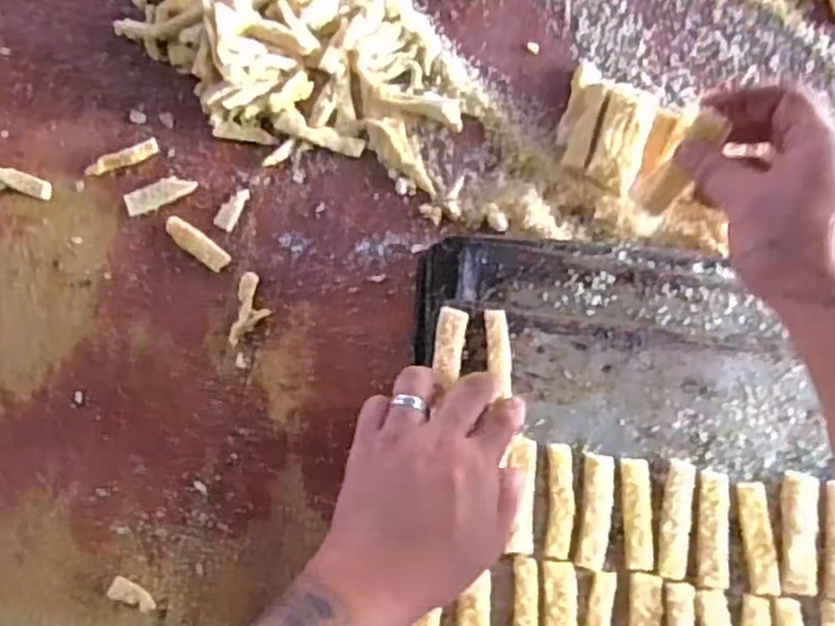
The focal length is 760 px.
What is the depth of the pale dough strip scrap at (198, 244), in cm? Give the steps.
Edge pixels: (165, 221), (227, 266)
Actual size ≈ 5.9 cm
Size in pixels = √((227 − 165)² + (266 − 221)²) = 77 px
Depth = focal length × actual size / size in pixels = 760 × 5.9 / 77 = 58.2 cm
